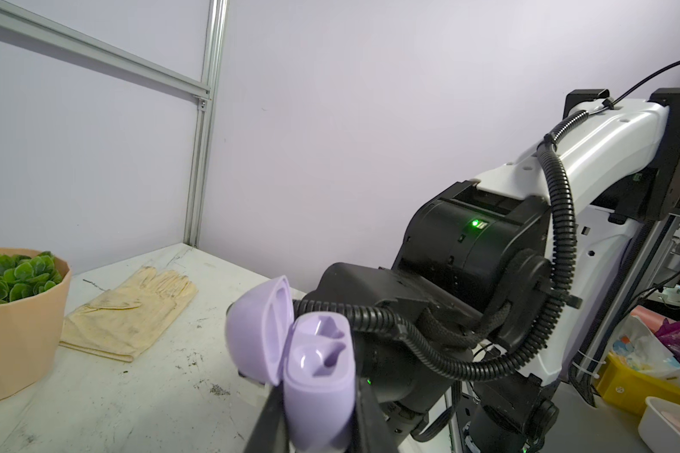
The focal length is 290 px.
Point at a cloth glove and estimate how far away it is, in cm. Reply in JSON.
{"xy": [113, 327], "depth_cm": 45.1}
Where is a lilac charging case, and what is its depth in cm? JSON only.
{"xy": [300, 353], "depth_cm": 8.4}
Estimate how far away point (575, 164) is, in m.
0.209
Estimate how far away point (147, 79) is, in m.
0.615
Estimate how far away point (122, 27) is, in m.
0.535
